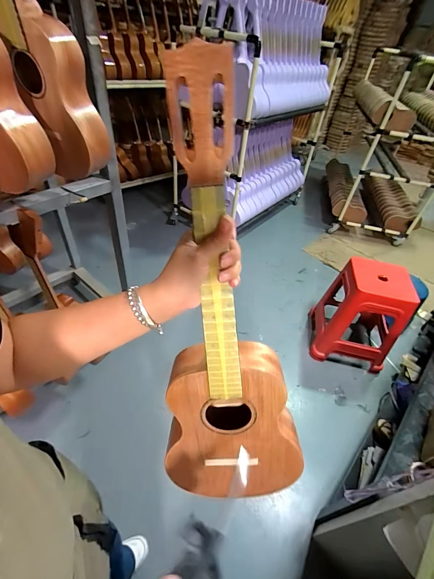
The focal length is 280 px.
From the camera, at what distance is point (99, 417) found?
1.184 m

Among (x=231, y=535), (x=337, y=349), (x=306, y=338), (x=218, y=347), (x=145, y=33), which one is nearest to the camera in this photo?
(x=218, y=347)

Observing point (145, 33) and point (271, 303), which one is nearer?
point (271, 303)

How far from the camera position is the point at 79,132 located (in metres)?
0.608

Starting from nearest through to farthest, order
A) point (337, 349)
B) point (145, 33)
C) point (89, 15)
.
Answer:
1. point (89, 15)
2. point (337, 349)
3. point (145, 33)

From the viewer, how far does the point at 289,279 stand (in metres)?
1.901

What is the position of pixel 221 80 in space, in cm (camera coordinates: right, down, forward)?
(0.4, -19.2, 25.8)

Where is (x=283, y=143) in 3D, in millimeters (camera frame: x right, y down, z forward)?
(535, -1175, 2258)

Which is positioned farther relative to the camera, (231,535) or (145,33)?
(145,33)

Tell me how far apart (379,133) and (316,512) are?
6.878 ft

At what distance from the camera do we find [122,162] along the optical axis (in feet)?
7.912

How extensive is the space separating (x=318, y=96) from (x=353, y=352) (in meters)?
1.797

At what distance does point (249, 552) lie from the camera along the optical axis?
0.958 metres

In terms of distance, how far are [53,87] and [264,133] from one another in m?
1.786

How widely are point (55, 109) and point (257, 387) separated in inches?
26.73

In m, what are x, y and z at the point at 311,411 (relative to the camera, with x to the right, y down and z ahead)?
(0.425, 0.549, 1.269)

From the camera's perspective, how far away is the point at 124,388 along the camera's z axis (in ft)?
4.206

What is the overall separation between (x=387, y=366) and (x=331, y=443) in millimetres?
582

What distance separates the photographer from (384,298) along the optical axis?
1.220 m

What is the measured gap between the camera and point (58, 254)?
1.698m

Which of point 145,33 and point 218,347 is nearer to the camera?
point 218,347

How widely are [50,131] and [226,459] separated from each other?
2.494 feet

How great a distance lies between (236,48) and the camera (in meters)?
1.384
